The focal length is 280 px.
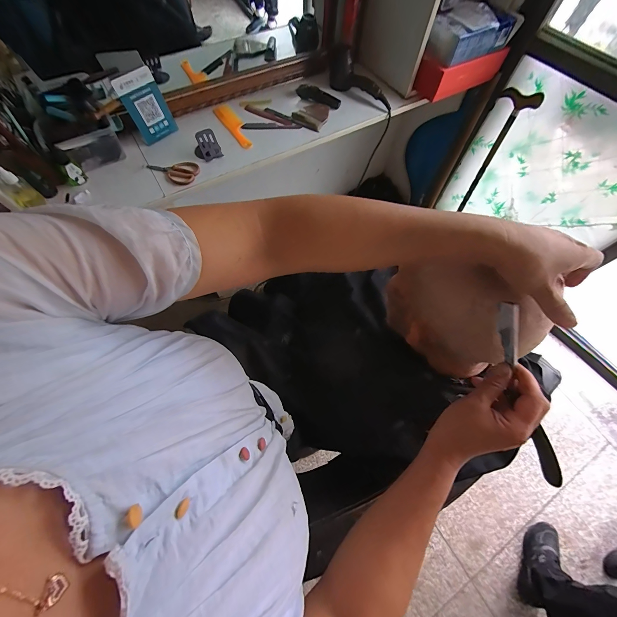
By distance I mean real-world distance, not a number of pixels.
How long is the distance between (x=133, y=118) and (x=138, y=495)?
106.1 cm

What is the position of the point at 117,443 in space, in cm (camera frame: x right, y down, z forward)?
(-11.0, 7.8, 15.9)

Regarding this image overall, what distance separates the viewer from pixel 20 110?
2.531 ft

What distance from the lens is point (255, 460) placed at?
0.775ft

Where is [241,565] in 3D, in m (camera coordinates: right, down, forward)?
(-0.044, 0.170, 0.182)

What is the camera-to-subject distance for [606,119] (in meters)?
0.94

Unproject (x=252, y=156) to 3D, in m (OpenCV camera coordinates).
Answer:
(-0.189, -0.513, 0.930)

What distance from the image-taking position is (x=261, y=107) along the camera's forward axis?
106.3 cm

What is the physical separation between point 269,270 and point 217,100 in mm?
1103

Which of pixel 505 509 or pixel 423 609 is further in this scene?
pixel 505 509

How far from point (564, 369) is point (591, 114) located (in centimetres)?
111.2

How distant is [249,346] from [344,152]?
0.85 metres

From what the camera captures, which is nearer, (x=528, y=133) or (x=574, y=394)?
(x=528, y=133)

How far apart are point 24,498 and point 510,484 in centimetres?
158.8

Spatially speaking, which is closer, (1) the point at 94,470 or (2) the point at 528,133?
(1) the point at 94,470

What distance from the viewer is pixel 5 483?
11.9 centimetres

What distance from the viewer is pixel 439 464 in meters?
0.29

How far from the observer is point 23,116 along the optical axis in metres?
0.78

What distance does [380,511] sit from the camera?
1.007 ft

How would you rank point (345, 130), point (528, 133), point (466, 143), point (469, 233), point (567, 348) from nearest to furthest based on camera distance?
point (469, 233)
point (345, 130)
point (528, 133)
point (466, 143)
point (567, 348)

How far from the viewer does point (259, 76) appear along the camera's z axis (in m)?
1.00

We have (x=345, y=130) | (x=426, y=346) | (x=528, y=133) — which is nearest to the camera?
(x=426, y=346)

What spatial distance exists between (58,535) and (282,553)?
0.15 meters
